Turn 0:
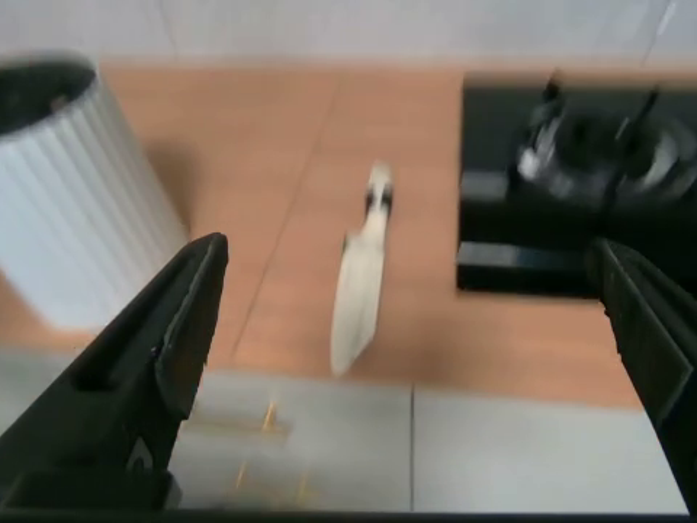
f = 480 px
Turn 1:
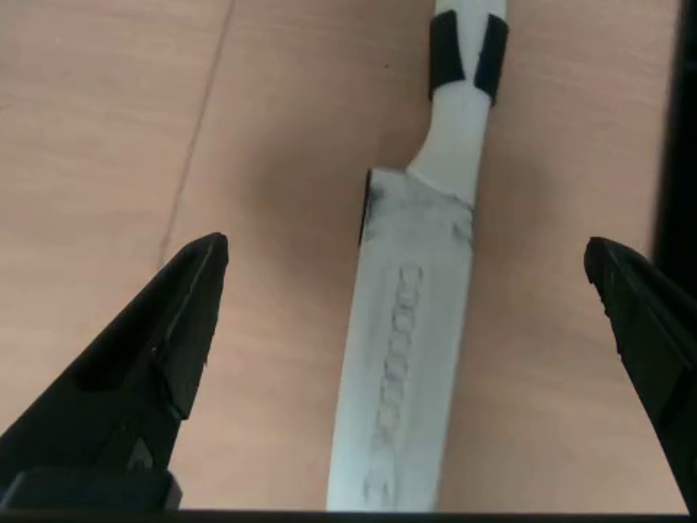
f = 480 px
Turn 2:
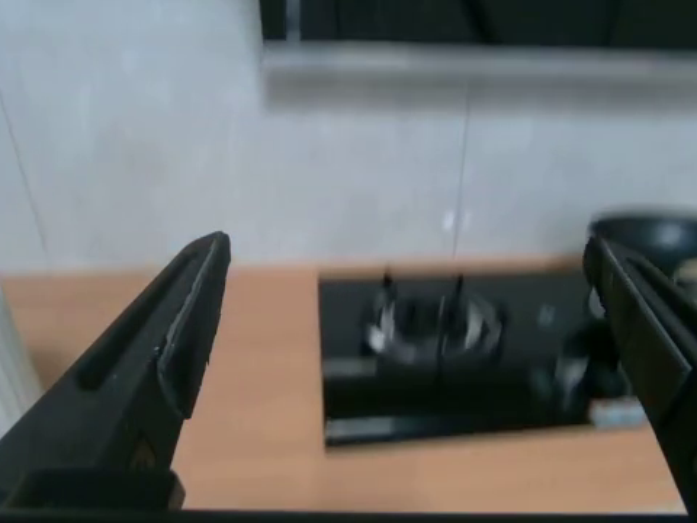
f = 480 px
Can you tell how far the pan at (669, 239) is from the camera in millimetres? 821
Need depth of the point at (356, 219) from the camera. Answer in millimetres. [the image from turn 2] 906
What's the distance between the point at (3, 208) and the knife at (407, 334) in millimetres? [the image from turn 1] 178
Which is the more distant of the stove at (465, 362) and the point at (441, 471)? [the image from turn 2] stove at (465, 362)
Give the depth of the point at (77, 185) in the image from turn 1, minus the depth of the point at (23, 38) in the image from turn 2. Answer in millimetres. -526
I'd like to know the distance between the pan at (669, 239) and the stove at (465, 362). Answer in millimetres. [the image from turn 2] 485
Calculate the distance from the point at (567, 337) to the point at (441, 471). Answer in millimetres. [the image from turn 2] 327
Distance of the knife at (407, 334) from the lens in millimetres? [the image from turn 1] 180
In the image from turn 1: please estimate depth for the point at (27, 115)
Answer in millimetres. 216
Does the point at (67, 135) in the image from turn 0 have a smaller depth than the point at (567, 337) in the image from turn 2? yes
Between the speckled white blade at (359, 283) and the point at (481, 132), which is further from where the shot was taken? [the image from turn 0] point at (481, 132)
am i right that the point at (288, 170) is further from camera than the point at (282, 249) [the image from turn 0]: yes
